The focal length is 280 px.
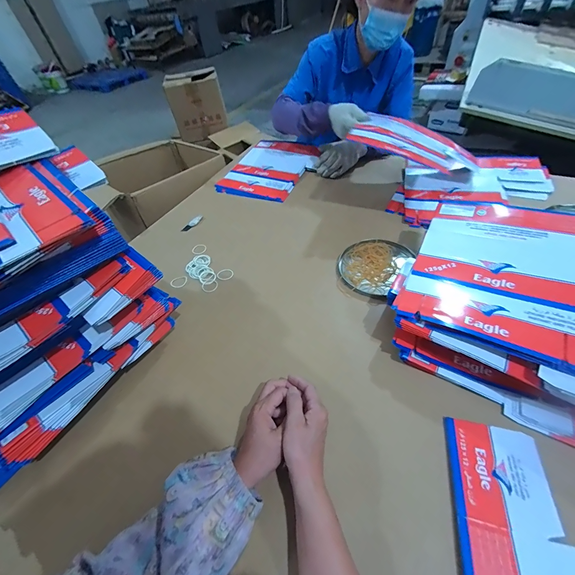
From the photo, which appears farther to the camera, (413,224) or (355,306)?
(413,224)

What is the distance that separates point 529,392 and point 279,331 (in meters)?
0.470

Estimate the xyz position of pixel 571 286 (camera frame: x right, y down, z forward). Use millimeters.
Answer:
(416, -2, 406)

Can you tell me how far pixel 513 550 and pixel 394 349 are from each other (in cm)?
26.2

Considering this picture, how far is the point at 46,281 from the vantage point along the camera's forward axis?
33.1cm

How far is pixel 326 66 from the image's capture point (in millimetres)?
867

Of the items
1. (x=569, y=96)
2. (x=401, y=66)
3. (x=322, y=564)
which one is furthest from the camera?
(x=569, y=96)

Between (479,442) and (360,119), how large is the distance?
0.735m

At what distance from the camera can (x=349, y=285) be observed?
586 millimetres

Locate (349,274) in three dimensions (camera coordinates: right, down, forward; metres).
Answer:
(0.134, -0.029, 0.603)

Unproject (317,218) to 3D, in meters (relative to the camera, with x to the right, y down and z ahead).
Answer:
(0.079, -0.182, 0.733)

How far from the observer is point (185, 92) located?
1.731 m

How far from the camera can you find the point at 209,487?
12.74 inches

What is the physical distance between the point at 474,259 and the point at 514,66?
1.543 meters

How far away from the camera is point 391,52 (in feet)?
2.812

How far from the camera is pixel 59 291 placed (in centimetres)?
36.2

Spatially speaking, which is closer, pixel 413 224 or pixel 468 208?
pixel 468 208

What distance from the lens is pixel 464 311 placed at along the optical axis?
41.7 cm

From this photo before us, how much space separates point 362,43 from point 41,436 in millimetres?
1158

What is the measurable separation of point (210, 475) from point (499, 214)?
2.051 feet

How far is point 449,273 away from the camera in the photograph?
46.6 cm

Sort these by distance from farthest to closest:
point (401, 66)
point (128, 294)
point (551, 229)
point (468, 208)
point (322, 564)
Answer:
point (401, 66), point (468, 208), point (551, 229), point (128, 294), point (322, 564)

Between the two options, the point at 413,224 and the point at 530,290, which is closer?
the point at 530,290
